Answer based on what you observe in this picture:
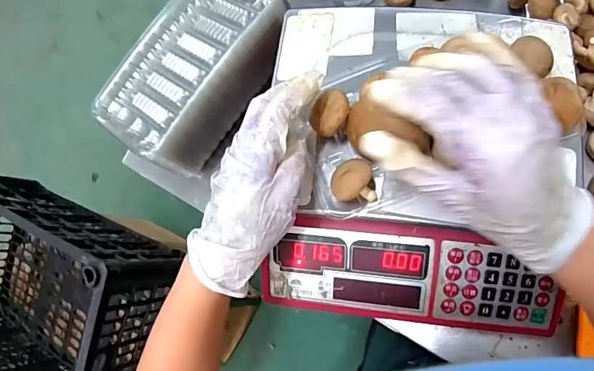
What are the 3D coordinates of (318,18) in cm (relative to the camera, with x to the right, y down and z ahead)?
(2.3, -17.4, 44.2)

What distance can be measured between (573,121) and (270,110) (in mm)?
246

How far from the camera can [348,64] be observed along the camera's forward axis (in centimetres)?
42.2

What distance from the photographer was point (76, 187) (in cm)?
154.2

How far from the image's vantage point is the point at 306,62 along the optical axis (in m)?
0.431

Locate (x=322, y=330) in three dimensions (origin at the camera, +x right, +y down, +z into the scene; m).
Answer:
(0.075, 0.408, 1.226)

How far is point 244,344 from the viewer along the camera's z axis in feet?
4.040

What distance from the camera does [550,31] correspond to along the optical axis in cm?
37.4

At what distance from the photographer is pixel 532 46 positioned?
0.338 metres

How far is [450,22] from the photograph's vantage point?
0.403m

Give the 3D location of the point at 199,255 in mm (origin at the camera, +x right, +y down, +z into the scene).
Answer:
(-74, 52, 333)

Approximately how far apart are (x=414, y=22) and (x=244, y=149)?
0.721 feet

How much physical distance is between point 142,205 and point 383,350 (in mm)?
1108

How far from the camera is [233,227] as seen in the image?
1.063 feet

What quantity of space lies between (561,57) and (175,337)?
429 millimetres

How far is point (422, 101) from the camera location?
0.794ft
